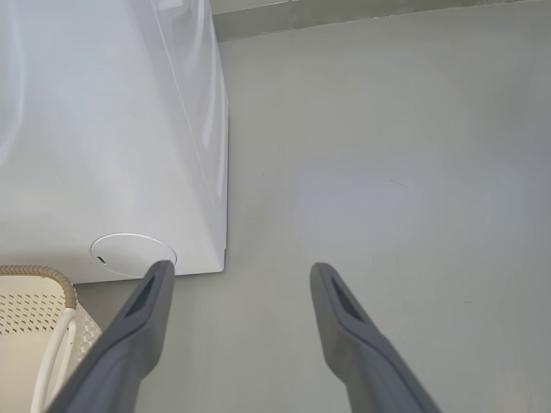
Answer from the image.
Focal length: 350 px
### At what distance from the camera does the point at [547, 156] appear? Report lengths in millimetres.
556 mm

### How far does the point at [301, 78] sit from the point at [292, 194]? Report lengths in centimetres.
31.8 cm

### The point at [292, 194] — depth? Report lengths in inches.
21.3 in

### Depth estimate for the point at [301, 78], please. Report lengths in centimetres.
73.7 cm

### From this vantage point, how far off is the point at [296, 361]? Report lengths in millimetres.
386 mm

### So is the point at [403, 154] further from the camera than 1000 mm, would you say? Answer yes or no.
No

